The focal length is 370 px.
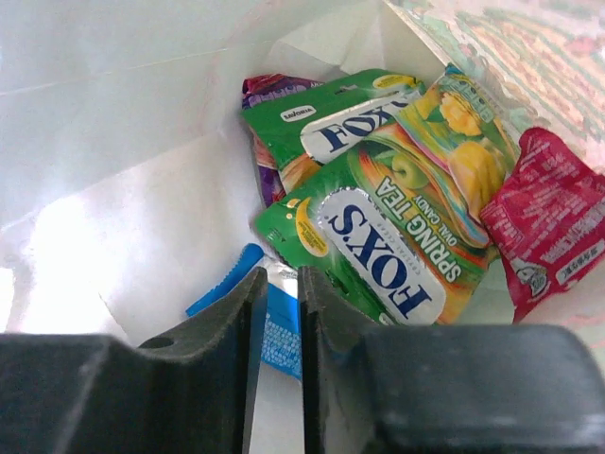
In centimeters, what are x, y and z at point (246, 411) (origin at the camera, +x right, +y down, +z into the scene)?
(-1.8, 5.6, 11.5)

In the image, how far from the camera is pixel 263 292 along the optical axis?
0.472 feet

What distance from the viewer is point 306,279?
12.7 cm

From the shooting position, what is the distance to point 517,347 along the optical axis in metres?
0.033

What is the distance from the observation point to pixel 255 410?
0.642 feet

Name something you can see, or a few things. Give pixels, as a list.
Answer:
- blue packet (275,331)
- green packet (378,237)

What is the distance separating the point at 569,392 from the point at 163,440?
0.163 feet

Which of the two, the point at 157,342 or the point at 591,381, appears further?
the point at 157,342

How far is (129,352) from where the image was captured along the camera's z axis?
0.040 m

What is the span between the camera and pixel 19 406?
0.096ft

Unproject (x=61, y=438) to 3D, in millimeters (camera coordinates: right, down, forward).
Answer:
(-19, 17, 30)

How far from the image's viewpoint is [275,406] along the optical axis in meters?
0.201

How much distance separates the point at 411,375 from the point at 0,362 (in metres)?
0.037

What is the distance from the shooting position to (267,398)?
0.201 metres

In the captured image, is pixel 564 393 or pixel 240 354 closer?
pixel 564 393

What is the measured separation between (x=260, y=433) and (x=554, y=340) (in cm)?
19.0

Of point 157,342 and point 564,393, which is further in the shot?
point 157,342
